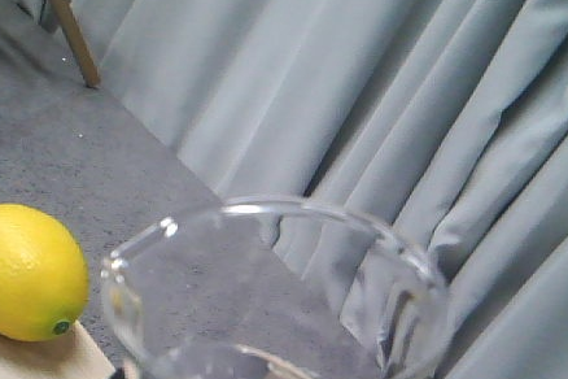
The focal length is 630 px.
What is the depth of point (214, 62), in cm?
78.8
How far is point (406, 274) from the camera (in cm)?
9.4
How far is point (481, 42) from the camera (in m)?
0.571
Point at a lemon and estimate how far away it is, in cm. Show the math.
Pixel: (17, 262)
Opposite edges: (18, 204), (18, 339)
Apparent span = 339 - 204 = 135 px
True span ≈ 7.3 cm
Distance = focal length * true span / apparent span = 630 * 7.3 / 135 = 34.1 cm
